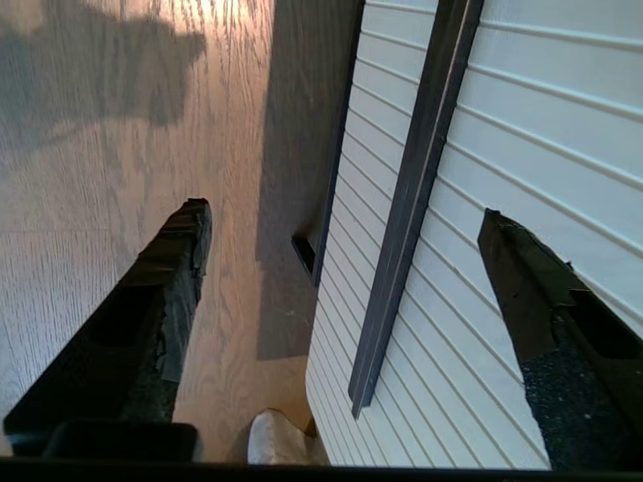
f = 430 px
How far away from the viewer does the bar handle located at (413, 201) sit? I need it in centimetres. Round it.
Approx. 28 cm.
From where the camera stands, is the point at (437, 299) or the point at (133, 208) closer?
The point at (437, 299).
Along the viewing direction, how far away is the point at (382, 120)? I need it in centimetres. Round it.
Approx. 34 cm.
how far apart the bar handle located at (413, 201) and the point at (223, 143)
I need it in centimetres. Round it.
Approx. 30 cm.
